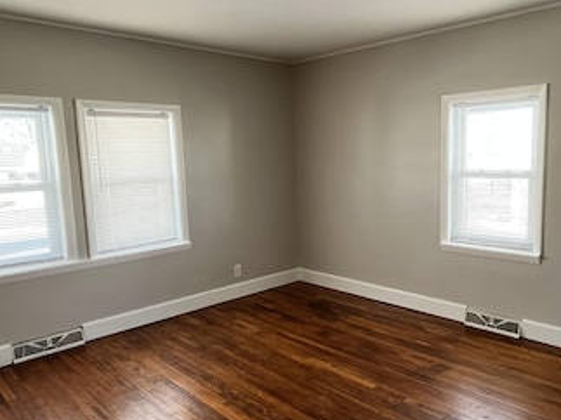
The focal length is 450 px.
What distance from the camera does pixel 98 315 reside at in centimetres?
404

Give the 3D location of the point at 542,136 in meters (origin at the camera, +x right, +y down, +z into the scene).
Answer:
(1.97, -0.55, 3.06)

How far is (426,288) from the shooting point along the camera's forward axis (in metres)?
4.01

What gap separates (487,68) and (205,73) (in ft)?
8.58

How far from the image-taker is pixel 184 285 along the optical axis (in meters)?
4.52

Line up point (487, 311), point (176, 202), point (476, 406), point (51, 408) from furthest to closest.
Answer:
point (176, 202), point (487, 311), point (51, 408), point (476, 406)

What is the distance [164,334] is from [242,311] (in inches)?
30.2

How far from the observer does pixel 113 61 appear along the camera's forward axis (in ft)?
13.1

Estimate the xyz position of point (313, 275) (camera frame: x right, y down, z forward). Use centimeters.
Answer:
(43, 77, 525)

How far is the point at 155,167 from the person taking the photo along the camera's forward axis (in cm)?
434

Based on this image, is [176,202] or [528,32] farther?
[176,202]

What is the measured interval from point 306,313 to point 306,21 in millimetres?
2583

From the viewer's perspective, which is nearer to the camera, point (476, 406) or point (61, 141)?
point (476, 406)

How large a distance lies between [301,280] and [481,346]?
2.51 meters

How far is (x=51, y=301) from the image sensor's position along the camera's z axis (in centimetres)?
382

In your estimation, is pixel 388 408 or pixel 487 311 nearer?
pixel 388 408

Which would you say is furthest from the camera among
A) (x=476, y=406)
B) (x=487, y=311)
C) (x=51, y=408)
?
(x=487, y=311)

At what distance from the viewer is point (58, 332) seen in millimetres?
3836

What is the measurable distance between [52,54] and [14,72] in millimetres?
302

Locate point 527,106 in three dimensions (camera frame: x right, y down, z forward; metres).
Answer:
(1.93, -0.80, 3.21)

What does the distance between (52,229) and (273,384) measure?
217cm

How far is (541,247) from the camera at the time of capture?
3144 mm

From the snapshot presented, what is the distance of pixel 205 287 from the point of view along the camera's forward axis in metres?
4.67
